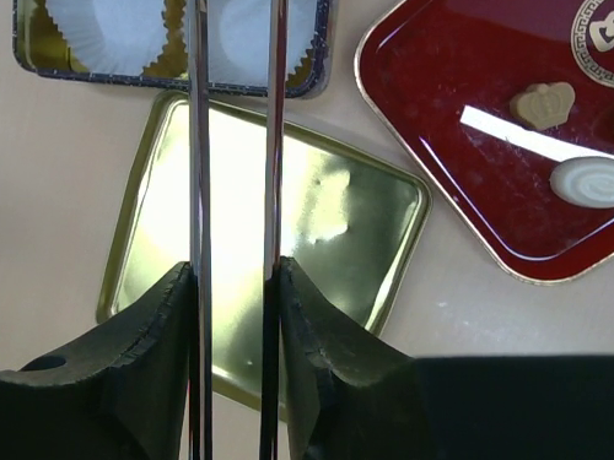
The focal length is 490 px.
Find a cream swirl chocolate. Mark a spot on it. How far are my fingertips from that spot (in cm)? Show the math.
Where the fingertips would meet: pixel (236, 271), depth: about 14.9 cm
Cream swirl chocolate: pixel (594, 183), depth: about 23.7 cm
Ahead = object depth - fingertip depth = 23.7 - 14.9 = 8.8 cm
Right of the fingertips: about 17.4 cm
Down from the fingertips: about -3.2 cm
Total distance = sqrt(ahead^2 + right^2 + down^2) = sqrt(8.8^2 + 17.4^2 + (-3.2)^2) = 19.8 cm
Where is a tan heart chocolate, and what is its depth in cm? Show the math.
Position in the image: (542, 103)
Edges: (541, 84), (545, 131)
Size in the image = sqrt((545 - 541)^2 + (131 - 84)^2) = 47 px
Real size: about 2.3 cm
Depth = focal length * real size / size in the image = 490 * 2.3 / 47 = 24.0 cm
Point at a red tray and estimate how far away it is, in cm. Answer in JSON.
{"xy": [436, 58], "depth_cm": 25.9}
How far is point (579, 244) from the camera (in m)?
0.254
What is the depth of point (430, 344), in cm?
28.7
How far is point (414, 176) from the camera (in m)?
0.263
